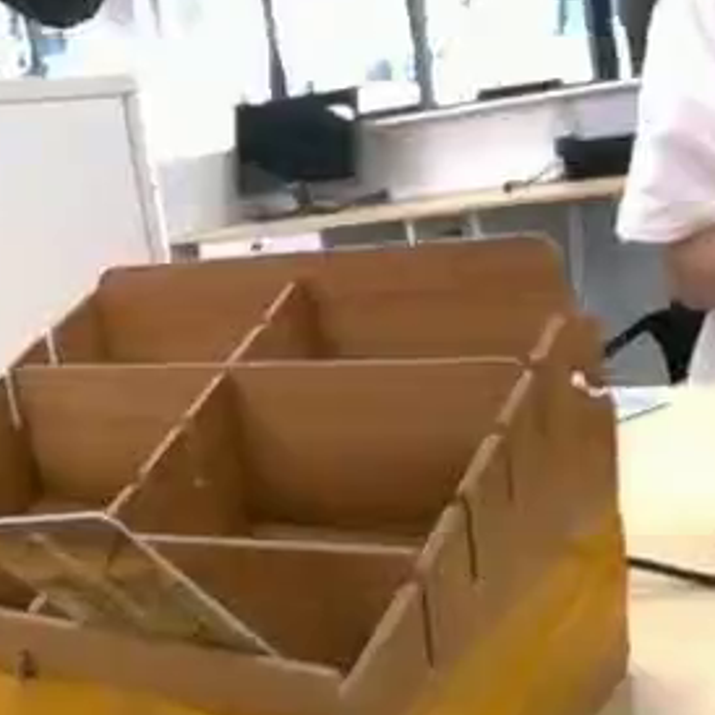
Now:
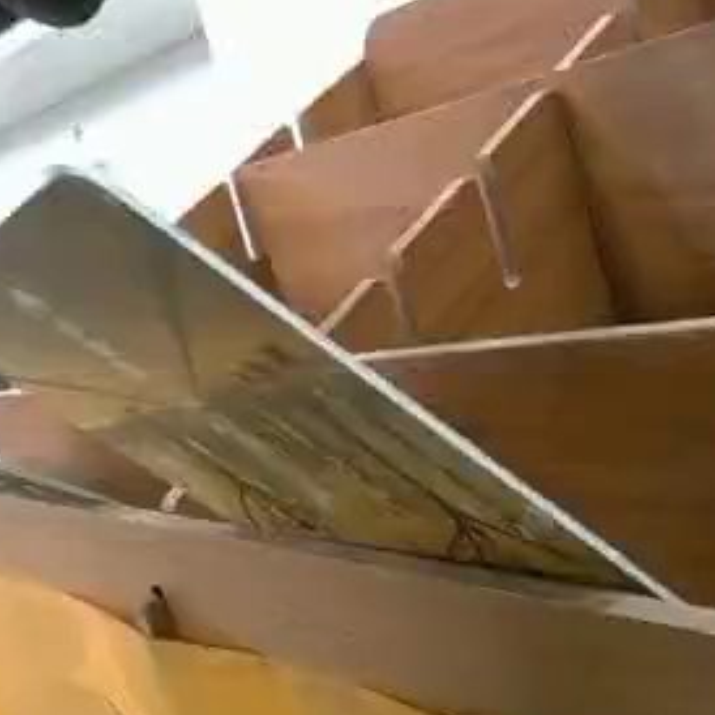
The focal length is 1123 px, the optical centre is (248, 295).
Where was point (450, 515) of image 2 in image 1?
[197, 624]
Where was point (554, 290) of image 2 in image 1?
[220, 488]
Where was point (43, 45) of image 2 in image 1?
out of view
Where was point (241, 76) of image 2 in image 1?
out of view
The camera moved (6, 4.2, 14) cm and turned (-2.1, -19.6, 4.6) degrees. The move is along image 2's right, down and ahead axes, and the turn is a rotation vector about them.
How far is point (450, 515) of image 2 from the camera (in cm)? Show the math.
Same point in image 1: (197, 624)
Lens distortion: small
Without the rotation = (197, 624) rotated by (2.1, 19.6, -4.6) degrees = (616, 581)
Parallax in x = 616 − 450 = 166 px
Pixels from centre = 616 − 248 = 368 px
Depth = (focal length × move right − pixels from centre × move ahead) ÷ parallax = (1123 × 6 − 368 × 14) ÷ 166 = (6738 − 5152) ÷ 166 = 1586 ÷ 166 = 9.6 cm
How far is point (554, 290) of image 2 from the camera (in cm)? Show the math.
Same point in image 1: (220, 488)
Lens distortion: small
Without the rotation = (220, 488) rotated by (2.1, 19.6, -4.6) degrees = (630, 440)
Parallax in y = 440 − 290 = 150 px
Pixels from centre = 440 − 295 = 145 px
Depth = (focal length × move down − pixels from centre × move ahead) ÷ parallax = (1123 × 4.2 − 145 × 14) ÷ 150 = (4716.6 − 2030) ÷ 150 = 2686.6 ÷ 150 = 17.9 cm
